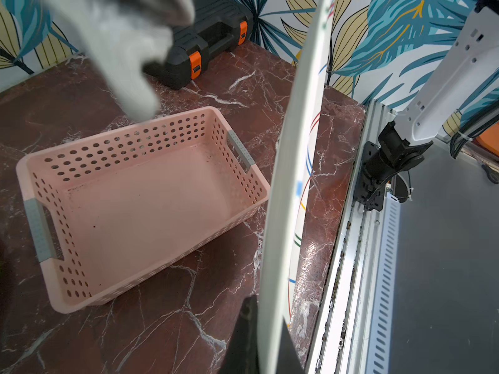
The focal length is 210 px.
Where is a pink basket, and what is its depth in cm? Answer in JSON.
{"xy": [142, 190], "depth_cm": 38.0}
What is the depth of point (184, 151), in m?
0.439
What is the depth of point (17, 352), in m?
0.255
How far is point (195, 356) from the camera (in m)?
0.294
